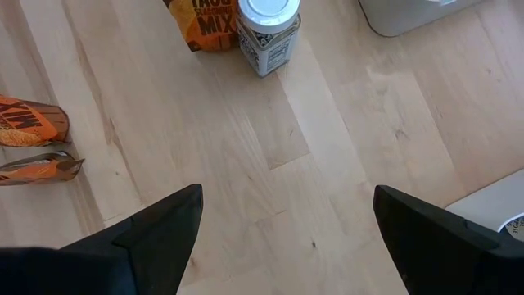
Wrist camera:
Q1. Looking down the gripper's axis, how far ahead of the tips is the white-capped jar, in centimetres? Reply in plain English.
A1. Around 11.0 cm forward.

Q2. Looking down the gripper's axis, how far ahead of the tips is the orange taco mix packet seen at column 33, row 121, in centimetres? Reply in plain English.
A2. Around 14.3 cm forward.

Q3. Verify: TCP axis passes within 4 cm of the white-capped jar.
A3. no

